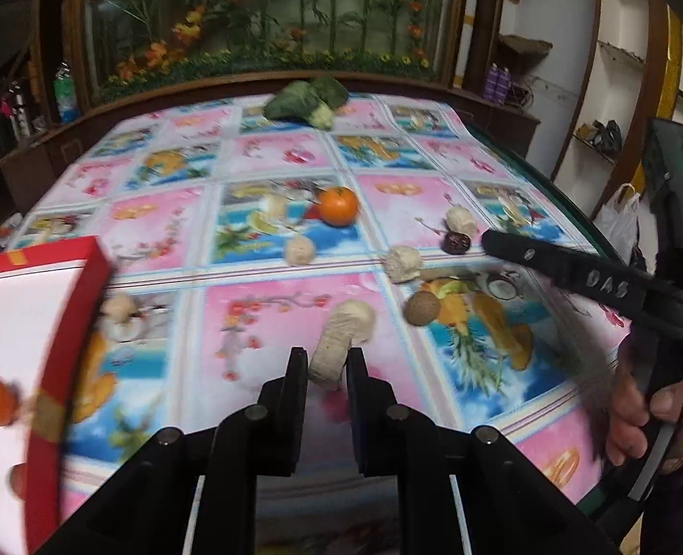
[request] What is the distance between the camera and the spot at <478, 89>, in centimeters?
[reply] Looks like 124.3 cm.
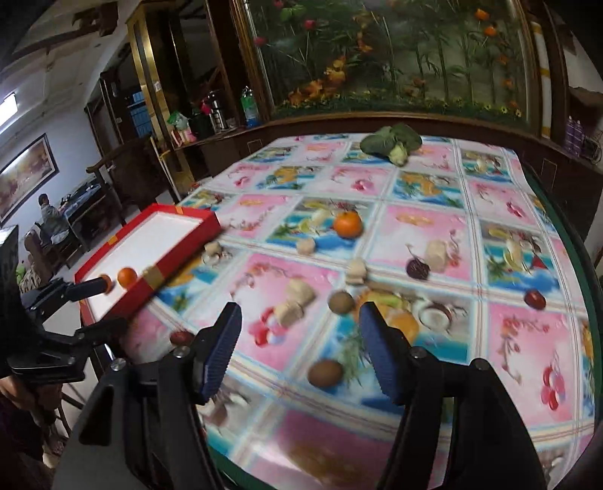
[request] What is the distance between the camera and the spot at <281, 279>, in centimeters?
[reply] Looks like 26.0 cm.
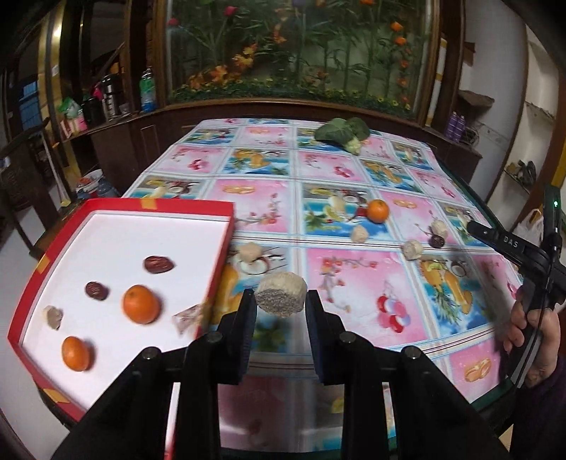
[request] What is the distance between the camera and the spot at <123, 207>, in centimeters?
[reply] Looks like 25.5 cm.
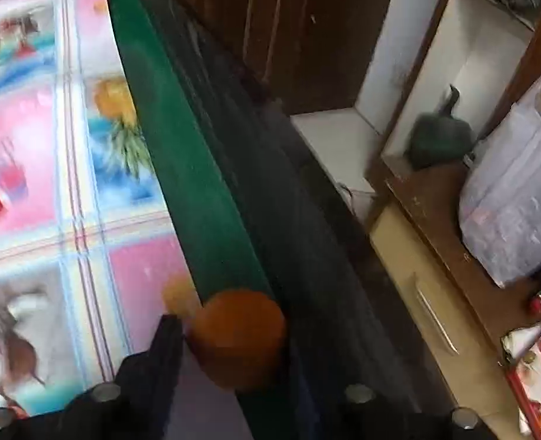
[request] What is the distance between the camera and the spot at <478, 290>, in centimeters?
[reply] Looks like 66.1 cm.
